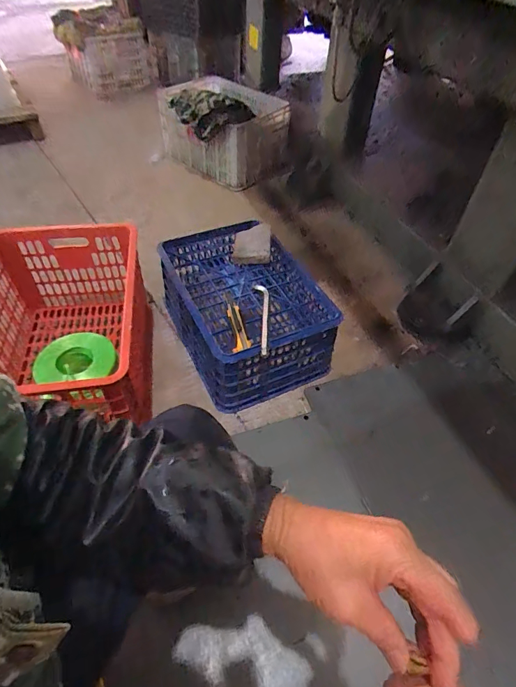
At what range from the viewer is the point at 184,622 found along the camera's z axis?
685 mm

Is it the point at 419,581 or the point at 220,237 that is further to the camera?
the point at 220,237

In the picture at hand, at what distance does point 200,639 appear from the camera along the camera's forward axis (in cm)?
67.3

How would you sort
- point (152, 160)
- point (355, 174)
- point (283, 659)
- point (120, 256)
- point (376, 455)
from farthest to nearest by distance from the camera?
point (152, 160), point (355, 174), point (120, 256), point (376, 455), point (283, 659)

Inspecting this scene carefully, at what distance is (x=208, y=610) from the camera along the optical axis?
697mm

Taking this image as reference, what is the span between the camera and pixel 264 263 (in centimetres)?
109.5

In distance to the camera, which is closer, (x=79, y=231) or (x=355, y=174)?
(x=79, y=231)

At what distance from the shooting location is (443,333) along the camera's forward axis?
1.099 metres

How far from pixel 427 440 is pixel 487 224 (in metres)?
0.550

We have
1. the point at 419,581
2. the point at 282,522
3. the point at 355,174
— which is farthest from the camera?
the point at 355,174

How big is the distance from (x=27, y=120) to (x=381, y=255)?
1.720 meters

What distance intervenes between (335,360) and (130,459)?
0.824 metres

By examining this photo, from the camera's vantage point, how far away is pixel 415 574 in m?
0.260

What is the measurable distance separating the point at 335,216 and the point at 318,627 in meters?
1.391

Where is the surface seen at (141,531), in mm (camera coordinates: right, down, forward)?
(-86, 140, 301)

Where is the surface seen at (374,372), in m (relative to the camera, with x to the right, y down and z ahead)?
(0.299, 0.075, 1.043)

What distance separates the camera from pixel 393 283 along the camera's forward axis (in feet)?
4.516

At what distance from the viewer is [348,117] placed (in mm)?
1421

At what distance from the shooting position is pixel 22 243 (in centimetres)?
101.1

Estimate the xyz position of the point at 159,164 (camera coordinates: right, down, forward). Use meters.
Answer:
(-0.441, -0.802, 1.807)

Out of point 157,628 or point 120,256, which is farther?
point 120,256

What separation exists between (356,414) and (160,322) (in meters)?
0.608

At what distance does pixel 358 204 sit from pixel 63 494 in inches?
61.52
